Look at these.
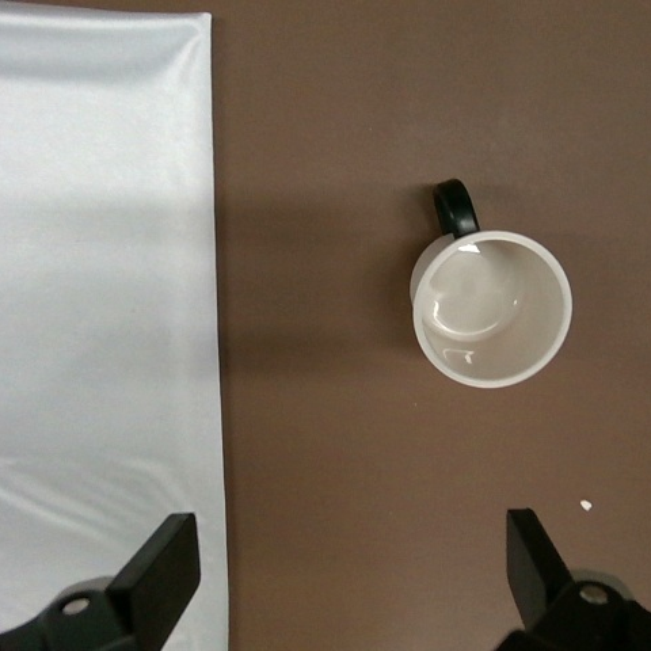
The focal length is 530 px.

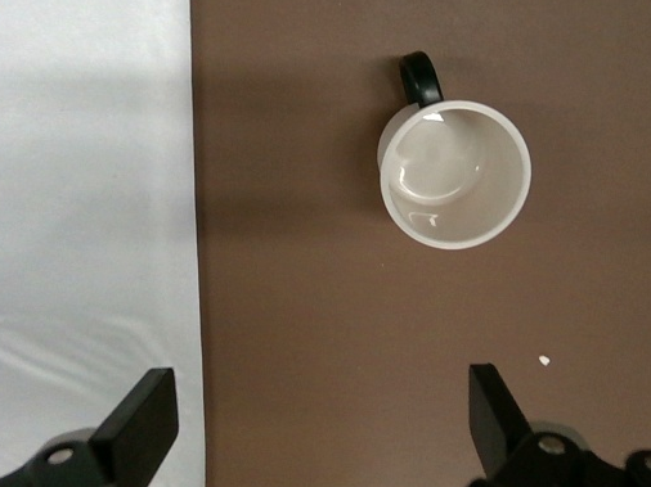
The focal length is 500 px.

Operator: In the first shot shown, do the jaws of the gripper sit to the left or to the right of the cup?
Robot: left
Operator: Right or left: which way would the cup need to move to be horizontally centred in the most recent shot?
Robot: left
